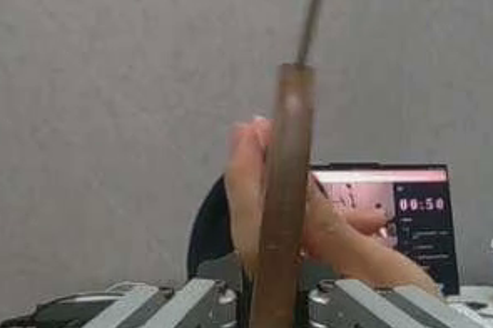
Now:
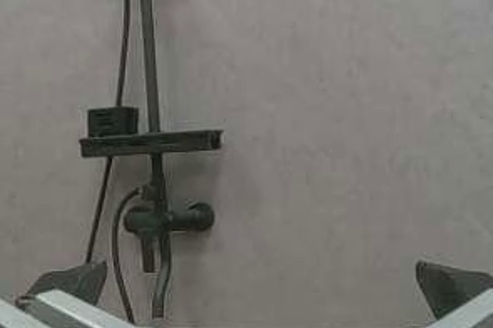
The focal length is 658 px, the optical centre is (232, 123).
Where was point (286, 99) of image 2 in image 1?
out of view
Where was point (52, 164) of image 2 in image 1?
out of view
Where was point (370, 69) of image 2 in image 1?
[19, 37]
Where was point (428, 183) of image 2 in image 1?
[70, 159]
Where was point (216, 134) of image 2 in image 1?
out of view
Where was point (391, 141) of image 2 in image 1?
[36, 114]
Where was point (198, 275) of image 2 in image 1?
out of view
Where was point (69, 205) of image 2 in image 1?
out of view
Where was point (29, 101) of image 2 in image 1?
out of view
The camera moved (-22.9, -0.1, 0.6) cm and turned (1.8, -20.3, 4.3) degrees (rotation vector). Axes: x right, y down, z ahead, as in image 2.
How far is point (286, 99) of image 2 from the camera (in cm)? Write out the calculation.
In image 1: out of view, so can't triangulate
Depth by eye ≈ 133.9 cm
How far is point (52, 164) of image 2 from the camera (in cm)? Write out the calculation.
In image 1: out of view, so can't triangulate
Depth by eye ≈ 147.9 cm
